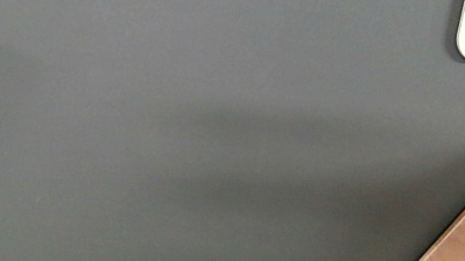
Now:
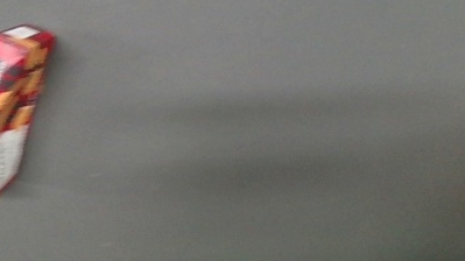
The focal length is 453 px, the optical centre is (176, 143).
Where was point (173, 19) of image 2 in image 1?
[65, 38]
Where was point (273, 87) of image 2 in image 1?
[159, 117]
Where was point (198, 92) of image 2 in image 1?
[86, 112]
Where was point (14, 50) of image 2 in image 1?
out of view
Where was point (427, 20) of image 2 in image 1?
[310, 73]
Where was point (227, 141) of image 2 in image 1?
[112, 163]
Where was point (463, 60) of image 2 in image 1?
[343, 116]
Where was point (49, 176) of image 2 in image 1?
out of view
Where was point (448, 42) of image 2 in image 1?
[329, 97]
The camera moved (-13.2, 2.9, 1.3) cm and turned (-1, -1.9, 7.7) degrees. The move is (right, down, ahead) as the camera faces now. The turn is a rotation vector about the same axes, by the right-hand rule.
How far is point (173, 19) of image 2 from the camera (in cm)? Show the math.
Same point in image 1: (65, 38)
Lens distortion: small
With the camera's turn undone = (65, 38) rotated by (1, 1.9, -7.7) degrees = (67, 45)
Parallax in x = 67 − 173 = -106 px
Pixels from centre = 67 − 176 = -109 px
Depth = (focal length × move right − pixels from centre × move ahead) / parallax = (453 × (-13.2) − (-109) × 1.3) / (-106) = (-5979.6 − (-141.7)) / (-106) = -5837.9 / (-106) = 55.1 cm
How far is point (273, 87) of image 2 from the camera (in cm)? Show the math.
Same point in image 1: (159, 117)
Lens distortion: small
With the camera's turn undone = (159, 117) rotated by (1, 1.9, -7.7) degrees = (170, 111)
Parallax in x = 170 − 273 = -103 px
Pixels from centre = 170 − 176 = -6 px
Depth = (focal length × move right − pixels from centre × move ahead) / parallax = (453 × (-13.2) − (-6) × 1.3) / (-103) = (-5979.6 − (-7.8)) / (-103) = -5971.8 / (-103) = 58.0 cm
